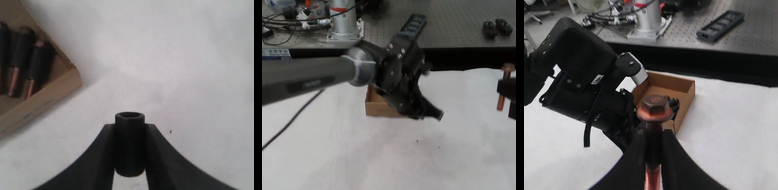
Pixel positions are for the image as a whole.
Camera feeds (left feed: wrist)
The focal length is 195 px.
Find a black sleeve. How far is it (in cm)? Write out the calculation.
Pixel: (130, 154)
Opposite edges: (128, 177), (131, 112)
Apparent span = sqrt((131 - 128)^2 + (177 - 112)^2) = 65 px
Real span ≈ 3.6 cm
Distance from the camera = focal length * real span / apparent span = 195 * 3.6 / 65 = 10.8 cm
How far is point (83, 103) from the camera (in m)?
0.23
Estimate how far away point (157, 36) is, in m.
0.26
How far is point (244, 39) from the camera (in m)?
0.28
